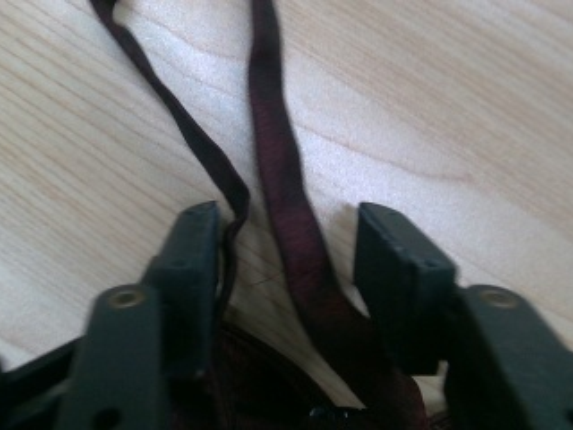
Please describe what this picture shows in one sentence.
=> The picture shows dark gripper fingers around dark reddish fabric with long, narrow bands extending across a light surface with a wood grain.
From where this photo was taken, how far away is the dark strap located at (282,153)?
=> 10.9 cm
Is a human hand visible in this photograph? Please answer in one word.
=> No
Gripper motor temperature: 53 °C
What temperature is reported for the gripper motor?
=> The reported gripper motor temperature is 53 °C.
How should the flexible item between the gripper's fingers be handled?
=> It should be grasped gently and lifted slowly so that it does not twist or snag.
